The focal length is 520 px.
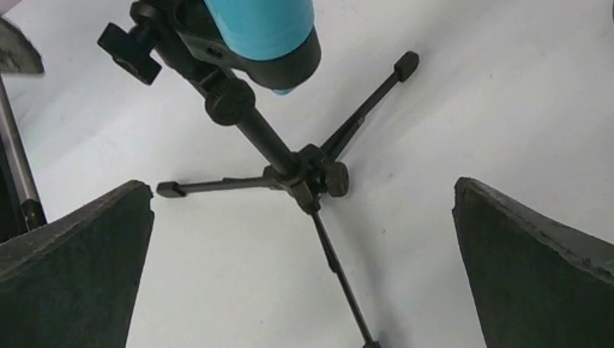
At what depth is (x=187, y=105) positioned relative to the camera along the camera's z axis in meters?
0.436

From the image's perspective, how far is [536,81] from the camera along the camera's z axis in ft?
1.090

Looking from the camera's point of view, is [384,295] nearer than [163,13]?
No

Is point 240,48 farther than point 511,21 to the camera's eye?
No

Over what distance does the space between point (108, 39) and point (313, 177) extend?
16.0 centimetres

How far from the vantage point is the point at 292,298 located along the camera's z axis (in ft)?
1.079

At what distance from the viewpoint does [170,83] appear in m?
0.456

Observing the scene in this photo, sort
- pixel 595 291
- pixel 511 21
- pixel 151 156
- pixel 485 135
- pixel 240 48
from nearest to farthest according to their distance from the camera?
pixel 595 291 < pixel 240 48 < pixel 485 135 < pixel 511 21 < pixel 151 156

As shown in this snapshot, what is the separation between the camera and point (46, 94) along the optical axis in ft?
1.693

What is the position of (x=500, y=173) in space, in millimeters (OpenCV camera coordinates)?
(117, -1, 314)

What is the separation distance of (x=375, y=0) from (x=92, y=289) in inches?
14.15

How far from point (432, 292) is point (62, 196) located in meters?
0.317

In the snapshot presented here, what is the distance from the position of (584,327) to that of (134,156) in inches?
15.67

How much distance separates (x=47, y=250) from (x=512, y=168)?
0.279 m

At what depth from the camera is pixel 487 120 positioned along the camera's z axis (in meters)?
0.332

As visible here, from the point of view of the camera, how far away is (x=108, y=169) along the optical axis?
43.5 centimetres

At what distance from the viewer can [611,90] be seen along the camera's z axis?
1.021 feet

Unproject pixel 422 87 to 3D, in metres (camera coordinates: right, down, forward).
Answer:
(0.081, -0.062, 0.361)

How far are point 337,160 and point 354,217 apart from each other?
45mm

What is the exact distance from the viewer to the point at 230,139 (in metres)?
0.403

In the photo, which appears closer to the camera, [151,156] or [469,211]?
[469,211]

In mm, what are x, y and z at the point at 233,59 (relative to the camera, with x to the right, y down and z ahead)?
(-26, -41, 180)

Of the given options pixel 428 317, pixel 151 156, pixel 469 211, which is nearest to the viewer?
pixel 469 211
